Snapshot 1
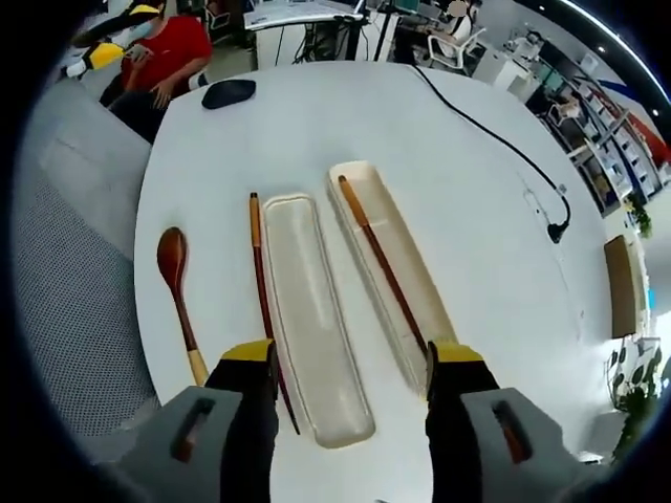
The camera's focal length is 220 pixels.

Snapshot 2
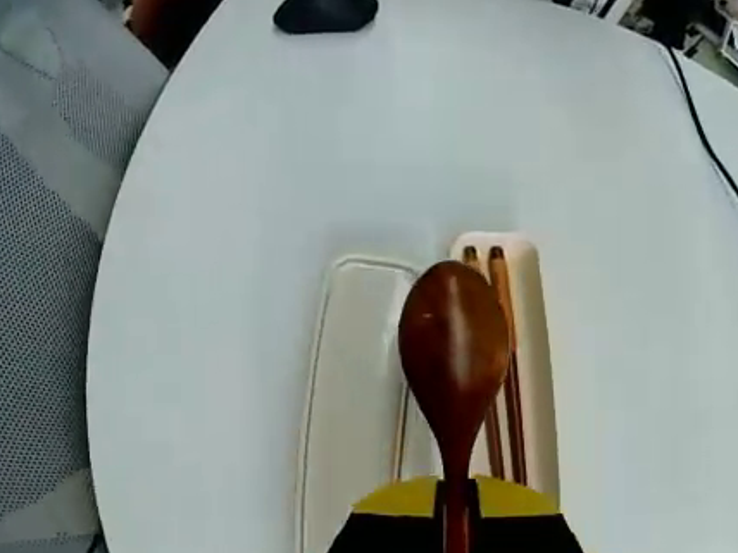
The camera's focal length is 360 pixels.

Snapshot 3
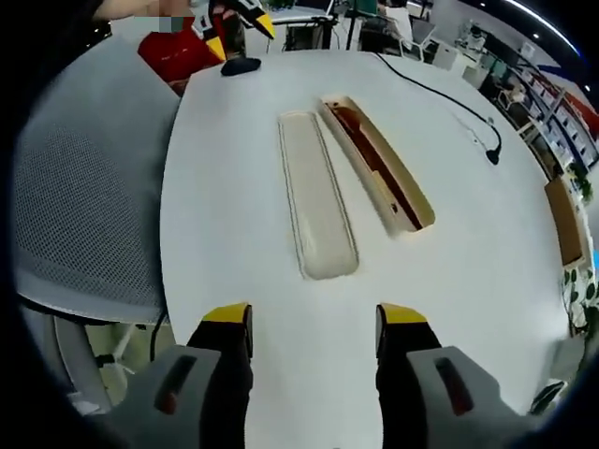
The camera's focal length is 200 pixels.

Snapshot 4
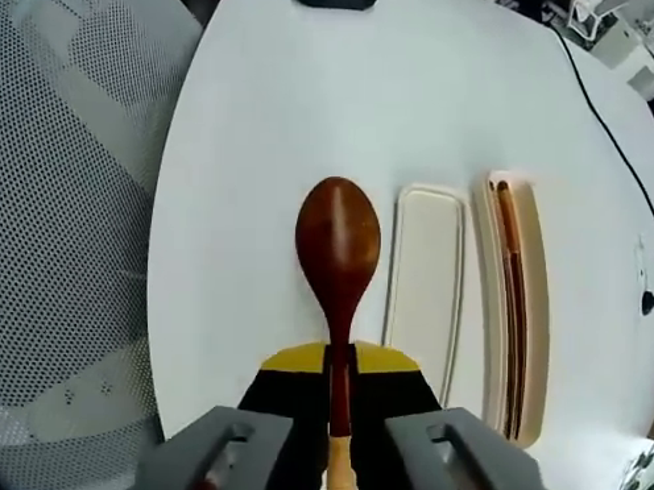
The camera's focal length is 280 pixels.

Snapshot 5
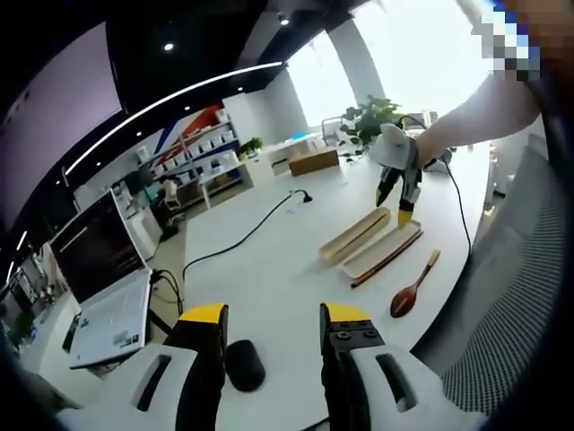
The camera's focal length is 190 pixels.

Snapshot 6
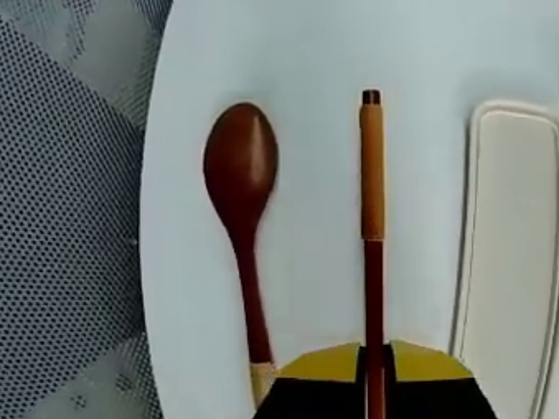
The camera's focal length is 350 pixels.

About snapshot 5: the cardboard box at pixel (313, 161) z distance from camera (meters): 1.083
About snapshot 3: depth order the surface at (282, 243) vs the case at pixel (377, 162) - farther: case at pixel (377, 162)
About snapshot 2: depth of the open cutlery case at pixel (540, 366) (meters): 0.168
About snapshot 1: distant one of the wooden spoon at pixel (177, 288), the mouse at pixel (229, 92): mouse
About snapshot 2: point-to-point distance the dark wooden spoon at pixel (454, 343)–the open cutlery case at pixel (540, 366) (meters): 0.082
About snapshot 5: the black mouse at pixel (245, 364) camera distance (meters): 0.232
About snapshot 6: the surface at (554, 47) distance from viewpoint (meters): 0.139
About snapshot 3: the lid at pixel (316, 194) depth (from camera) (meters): 0.212
